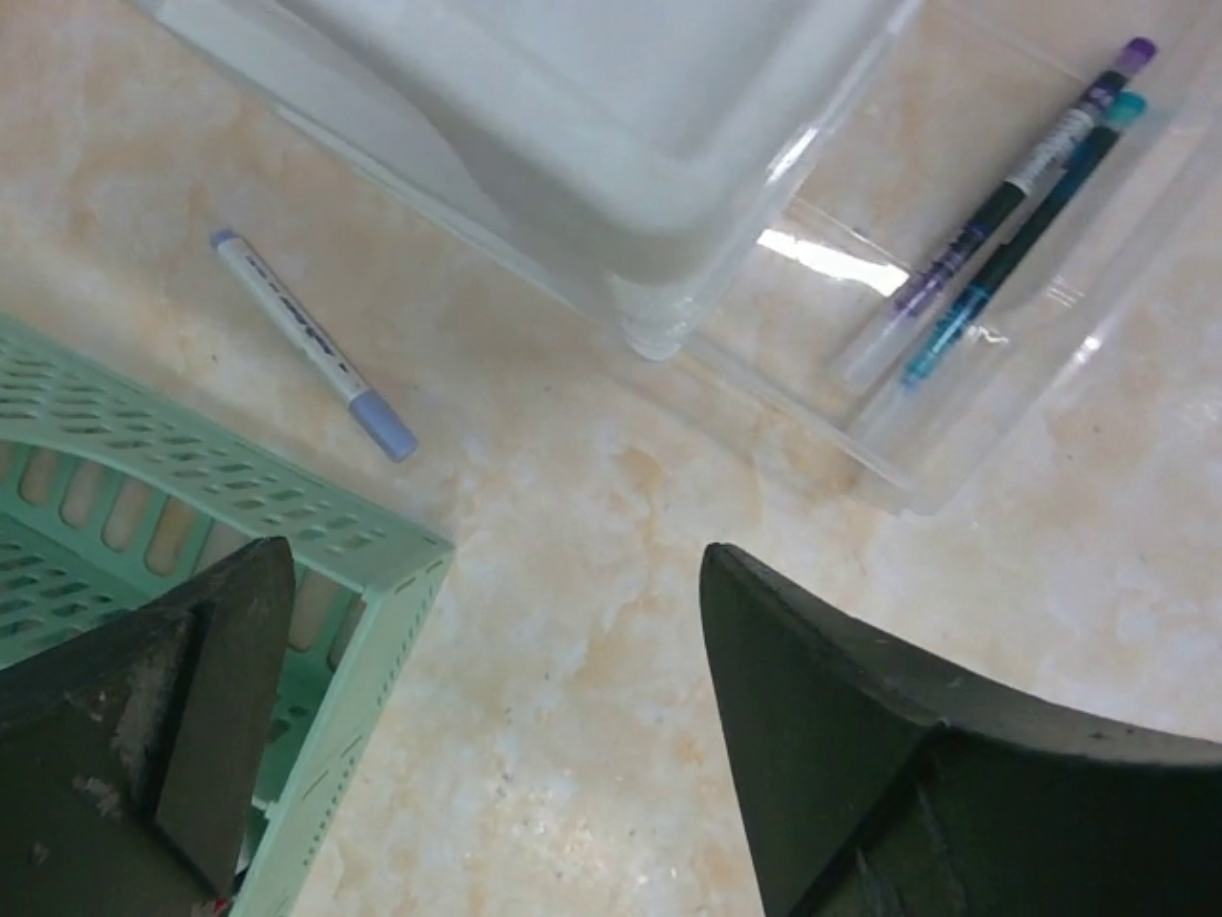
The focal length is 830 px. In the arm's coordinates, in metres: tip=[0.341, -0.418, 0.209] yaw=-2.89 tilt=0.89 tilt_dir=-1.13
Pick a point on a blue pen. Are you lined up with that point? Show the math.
Blue pen: pixel (1125, 113)
Where the gripper would land if lowered vertically: (593, 507)
Gap right in the image ≈ 0.177 m
Gap up in the image ≈ 0.134 m
Image right, in the arm's axes = (cos(yaw), sin(yaw)) = (cos(-2.89), sin(-2.89)) = (-0.969, -0.249)
Image up, in the arm's axes = (-sin(yaw), cos(yaw)) = (0.249, -0.969)
Move = gap right × image right + gap up × image up = 0.177 × (-0.969, -0.249) + 0.134 × (0.249, -0.969) = (-0.138, -0.174) m
New position = tip + move = (0.341, -0.418) + (-0.138, -0.174) = (0.203, -0.592) m
Distance to move = √((-0.138)² + (-0.174)²) = 0.222 m
Lined up (within 0.02 m)? 0.222 ≥ 0.02, so no
